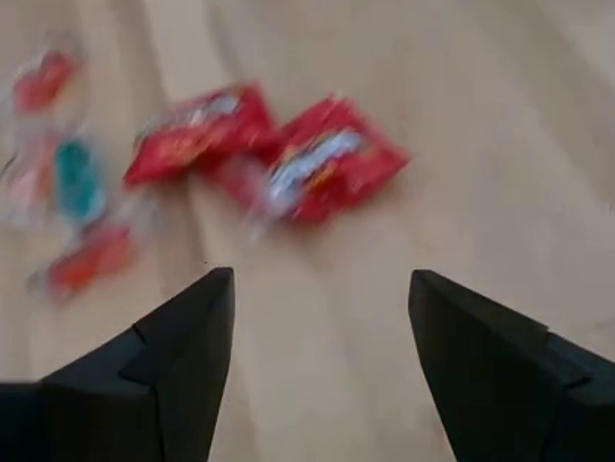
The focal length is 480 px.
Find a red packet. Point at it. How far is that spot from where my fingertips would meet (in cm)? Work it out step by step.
Where the fingertips would meet: pixel (327, 284), depth ≈ 10.9 cm
Red packet: pixel (216, 125), depth ≈ 25.3 cm
Forward = object depth − fingertip depth = 25.3 − 10.9 = 14.4 cm
Right of the fingertips ≈ -4.5 cm
Down from the fingertips ≈ -6.0 cm
Distance = √(forward² + right² + down²) = √(14.4² + (-4.5)² + (-6.0)²) = 16.2 cm
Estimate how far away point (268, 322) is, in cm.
21.8
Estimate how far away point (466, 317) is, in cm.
8.0
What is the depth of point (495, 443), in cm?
7.2
